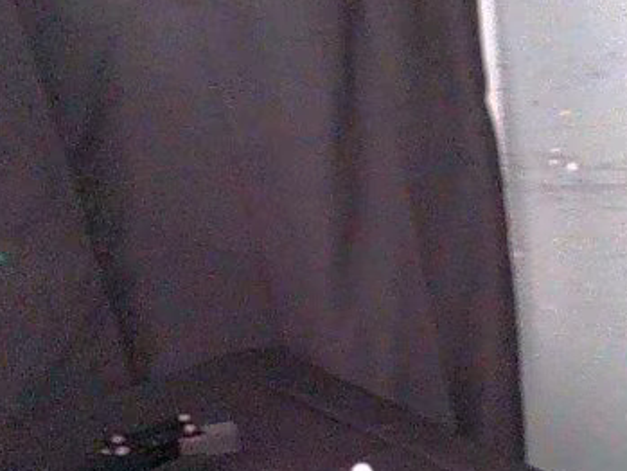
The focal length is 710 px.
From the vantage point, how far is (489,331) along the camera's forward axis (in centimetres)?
89.0

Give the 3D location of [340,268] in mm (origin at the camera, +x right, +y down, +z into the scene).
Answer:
(34, 43, 890)

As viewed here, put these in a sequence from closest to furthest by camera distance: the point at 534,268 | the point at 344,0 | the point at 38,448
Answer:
the point at 38,448 → the point at 344,0 → the point at 534,268

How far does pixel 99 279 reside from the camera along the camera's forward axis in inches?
31.59

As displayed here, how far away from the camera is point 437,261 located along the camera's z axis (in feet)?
2.940

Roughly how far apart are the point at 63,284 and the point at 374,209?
0.375 metres

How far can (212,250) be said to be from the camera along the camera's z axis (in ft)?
2.800

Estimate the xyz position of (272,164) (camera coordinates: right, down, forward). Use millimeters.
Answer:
(-48, -82, 851)

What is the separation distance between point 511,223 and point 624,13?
0.899 ft

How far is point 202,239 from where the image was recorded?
2.777ft

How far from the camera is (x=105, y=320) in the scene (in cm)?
81.1

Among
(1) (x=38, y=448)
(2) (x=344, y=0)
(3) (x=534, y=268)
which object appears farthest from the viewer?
(3) (x=534, y=268)

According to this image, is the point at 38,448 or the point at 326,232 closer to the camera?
the point at 38,448

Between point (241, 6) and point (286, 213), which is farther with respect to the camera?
point (286, 213)

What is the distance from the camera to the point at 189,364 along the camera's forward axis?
0.868m

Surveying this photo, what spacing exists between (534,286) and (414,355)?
0.582ft

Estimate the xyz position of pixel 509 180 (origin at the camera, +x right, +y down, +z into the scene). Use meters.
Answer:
(0.241, -0.066, 0.880)

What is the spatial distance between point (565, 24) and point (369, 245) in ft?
1.082

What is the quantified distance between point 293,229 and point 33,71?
1.092 ft

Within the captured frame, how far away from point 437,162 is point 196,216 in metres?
0.295

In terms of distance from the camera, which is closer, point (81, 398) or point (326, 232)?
point (81, 398)

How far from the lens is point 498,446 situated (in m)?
0.927

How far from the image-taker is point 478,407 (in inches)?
36.08
